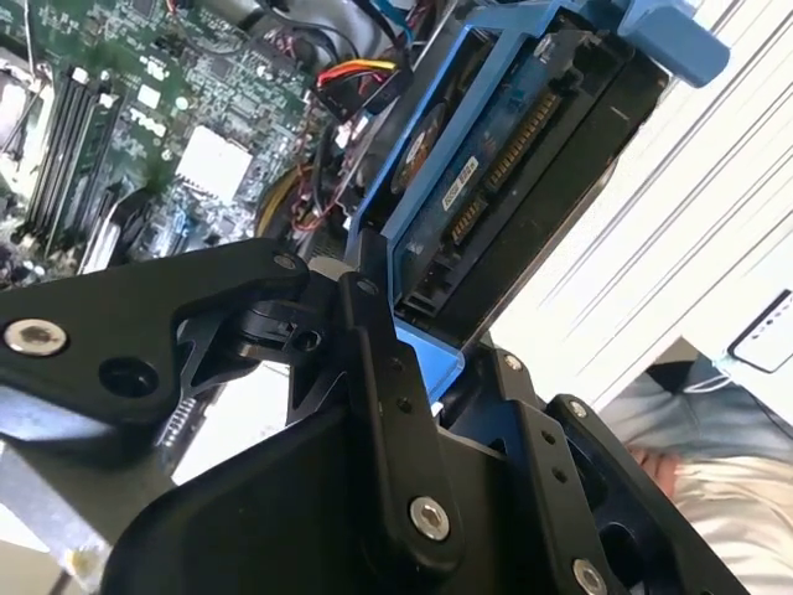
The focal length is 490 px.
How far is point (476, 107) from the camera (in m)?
0.131
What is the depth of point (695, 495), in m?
0.740
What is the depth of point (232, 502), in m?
0.061
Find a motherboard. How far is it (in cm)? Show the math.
Pixel: (177, 112)
Edge pixels: (42, 136), (320, 118)
Span in pixels = sqrt((320 - 42)**2 + (136 - 118)**2) = 279 px
Physical span ~ 20.9 cm
Depth = focal length * physical span / span in pixels = 490 * 20.9 / 279 = 36.7 cm
